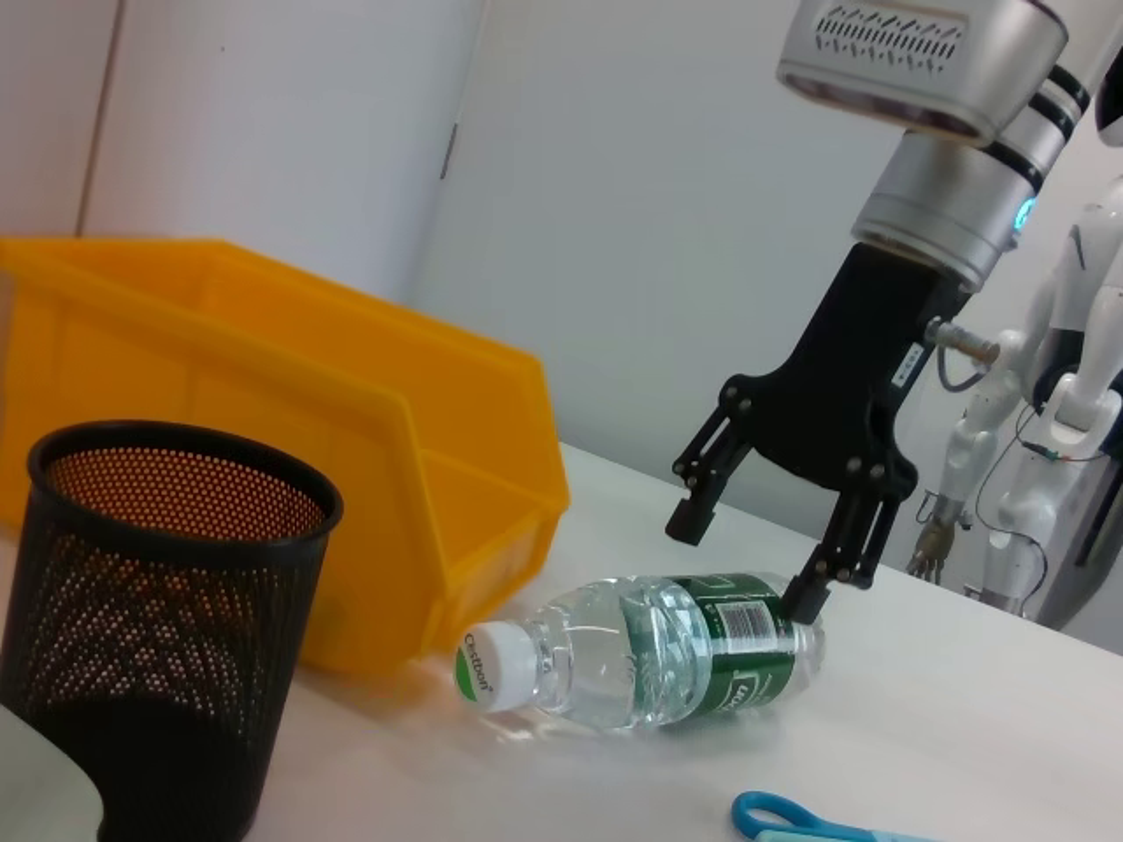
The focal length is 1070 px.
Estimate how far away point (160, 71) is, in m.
0.497
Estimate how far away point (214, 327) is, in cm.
39.0
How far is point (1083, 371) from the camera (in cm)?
173.1
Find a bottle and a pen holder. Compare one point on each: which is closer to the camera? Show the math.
Bottle: at (639, 655), depth ≈ 41.7 cm
Pen holder: at (158, 614), depth ≈ 27.1 cm
Depths: 27.1 < 41.7
Closer to the camera: pen holder
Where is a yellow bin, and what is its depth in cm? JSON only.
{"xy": [265, 404], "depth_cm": 38.8}
